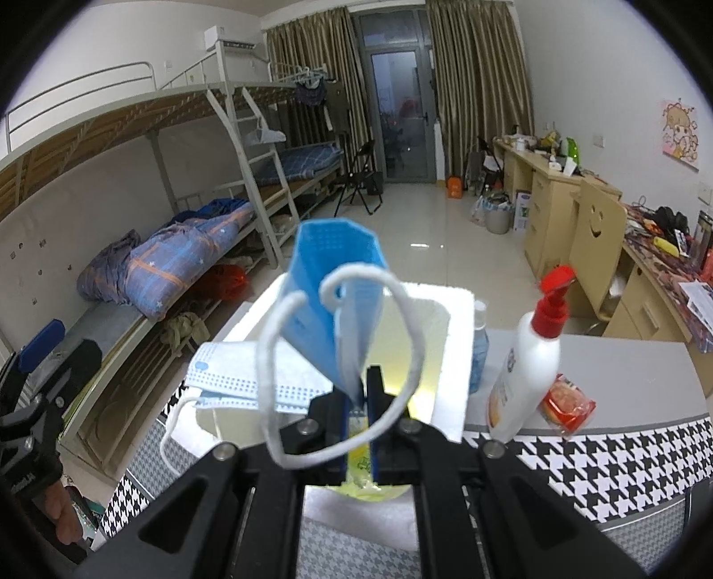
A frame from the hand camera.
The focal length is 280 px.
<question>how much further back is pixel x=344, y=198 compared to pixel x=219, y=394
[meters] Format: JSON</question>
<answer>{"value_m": 3.02}</answer>
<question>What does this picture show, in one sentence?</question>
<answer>It shows a gripper working over a table in a shared bedroom with bunk beds and desks.</answer>
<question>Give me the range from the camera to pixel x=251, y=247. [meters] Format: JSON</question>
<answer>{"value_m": 2.26}</answer>
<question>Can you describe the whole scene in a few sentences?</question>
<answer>A gripper holds a blue item with white loops above a white foam box on a table, with a pump bottle and a small red packet nearby. Behind the table is a dormitory-style room with metal bunk beds on the left and wooden desks along the right wall. Long curtains hang on either side of a glass door at the back.</answer>
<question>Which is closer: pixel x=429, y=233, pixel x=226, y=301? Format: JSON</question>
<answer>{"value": "pixel x=226, y=301"}</answer>
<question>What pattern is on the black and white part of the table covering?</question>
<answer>Houndstooth</answer>
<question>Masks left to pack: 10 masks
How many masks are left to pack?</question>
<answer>There are 10 masks left to pack.</answer>
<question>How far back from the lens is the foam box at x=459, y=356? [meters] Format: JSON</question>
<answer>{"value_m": 0.15}</answer>
